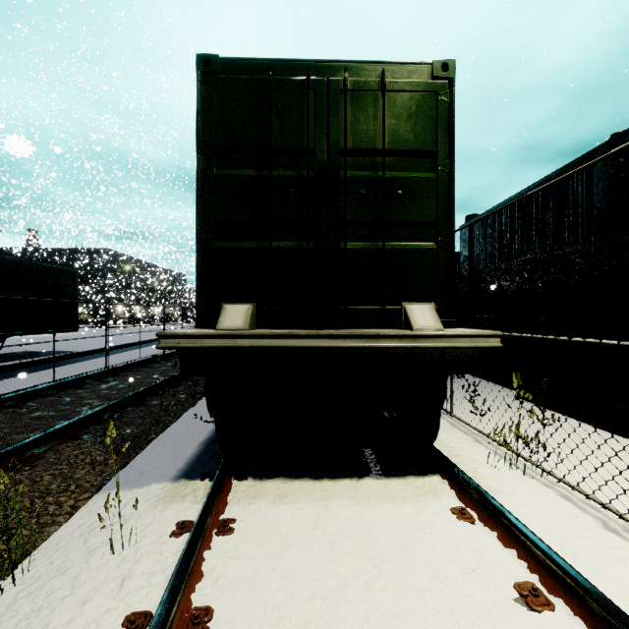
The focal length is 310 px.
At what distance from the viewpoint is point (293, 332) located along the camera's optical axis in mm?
2619

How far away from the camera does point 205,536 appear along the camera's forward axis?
2113 millimetres

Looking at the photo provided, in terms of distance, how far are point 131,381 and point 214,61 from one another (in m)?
7.05

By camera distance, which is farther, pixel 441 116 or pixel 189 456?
pixel 189 456

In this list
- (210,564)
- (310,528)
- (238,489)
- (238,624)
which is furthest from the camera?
(238,489)

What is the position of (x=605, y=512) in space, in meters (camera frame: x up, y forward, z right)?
(-1.68, 2.67, 2.47)

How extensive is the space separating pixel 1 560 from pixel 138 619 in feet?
4.62

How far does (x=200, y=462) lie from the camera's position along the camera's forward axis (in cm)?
324

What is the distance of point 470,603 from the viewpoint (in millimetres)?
1688

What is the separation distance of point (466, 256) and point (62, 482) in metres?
17.7

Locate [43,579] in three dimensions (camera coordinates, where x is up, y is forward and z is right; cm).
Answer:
(-164, 195, -168)

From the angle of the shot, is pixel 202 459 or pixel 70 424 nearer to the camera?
pixel 202 459

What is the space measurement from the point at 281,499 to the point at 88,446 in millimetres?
2739

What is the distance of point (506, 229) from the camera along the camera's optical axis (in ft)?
44.5

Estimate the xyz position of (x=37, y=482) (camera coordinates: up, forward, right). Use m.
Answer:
(-1.62, 3.03, -2.67)

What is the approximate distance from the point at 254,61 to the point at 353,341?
291 centimetres

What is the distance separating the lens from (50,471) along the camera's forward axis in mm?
3230

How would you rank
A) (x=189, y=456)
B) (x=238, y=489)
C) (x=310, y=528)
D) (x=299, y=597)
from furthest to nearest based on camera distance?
1. (x=189, y=456)
2. (x=238, y=489)
3. (x=310, y=528)
4. (x=299, y=597)

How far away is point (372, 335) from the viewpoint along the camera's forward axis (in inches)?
104

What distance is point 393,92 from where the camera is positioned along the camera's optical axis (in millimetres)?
3145

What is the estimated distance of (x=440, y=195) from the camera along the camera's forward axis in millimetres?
3143

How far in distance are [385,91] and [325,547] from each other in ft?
13.0

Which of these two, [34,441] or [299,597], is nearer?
[299,597]
